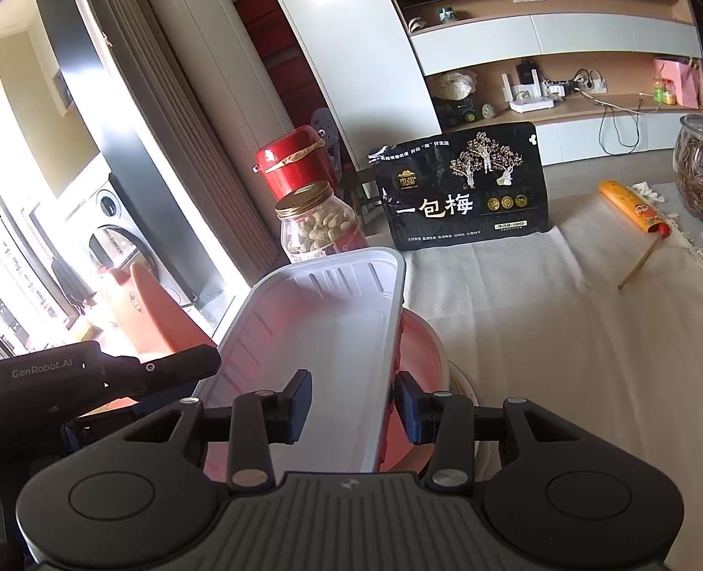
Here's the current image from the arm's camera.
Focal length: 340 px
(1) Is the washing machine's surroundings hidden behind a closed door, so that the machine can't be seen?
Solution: No, it's visible.
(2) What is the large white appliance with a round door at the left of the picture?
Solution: A washing machine
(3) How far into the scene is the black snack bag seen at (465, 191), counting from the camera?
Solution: About 0.440m.
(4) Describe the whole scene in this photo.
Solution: A dark gripper holds a pale plastic tray upright over a table covered with a light cloth. Behind the tray are a glass jar with a gold lid, a red container and a black packet with Chinese writing. The background shows a white cabinet with shelves, a curtain and a bright area on the left with a washing machine.
